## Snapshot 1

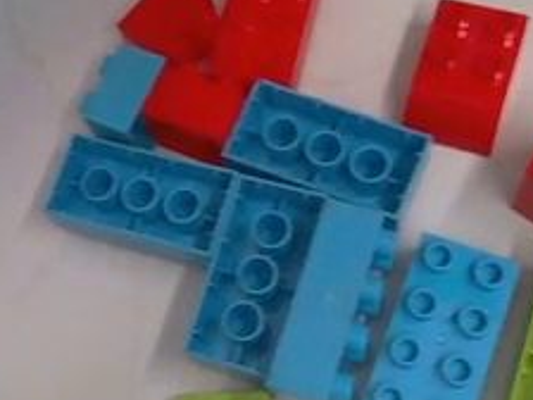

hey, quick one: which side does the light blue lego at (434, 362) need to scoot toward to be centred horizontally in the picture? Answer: Left
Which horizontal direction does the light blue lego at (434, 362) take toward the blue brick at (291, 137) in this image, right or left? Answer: Left
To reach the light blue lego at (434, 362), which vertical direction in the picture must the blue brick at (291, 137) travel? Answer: Down
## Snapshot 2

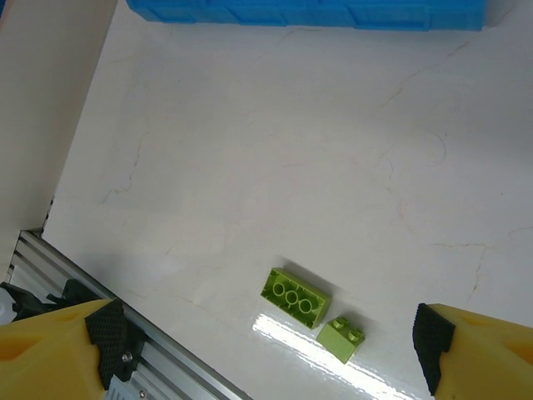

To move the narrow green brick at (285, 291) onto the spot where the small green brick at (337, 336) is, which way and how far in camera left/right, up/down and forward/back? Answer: 4.2 centimetres to the right, then 2.8 centimetres down, then 4.4 centimetres back
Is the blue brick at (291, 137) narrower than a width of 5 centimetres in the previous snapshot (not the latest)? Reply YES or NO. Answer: YES
